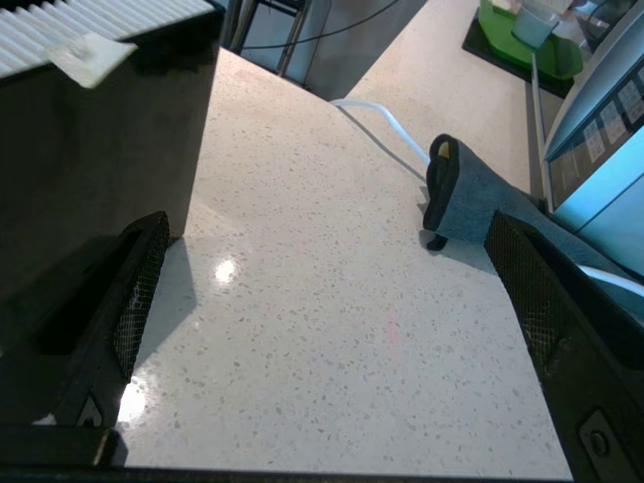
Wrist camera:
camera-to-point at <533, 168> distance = 20.4 inches.
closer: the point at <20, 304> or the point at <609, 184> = The point at <20, 304>.
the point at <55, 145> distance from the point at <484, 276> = 12.5 inches.
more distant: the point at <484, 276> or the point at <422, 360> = The point at <484, 276>.
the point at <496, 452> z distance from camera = 10.0 inches.
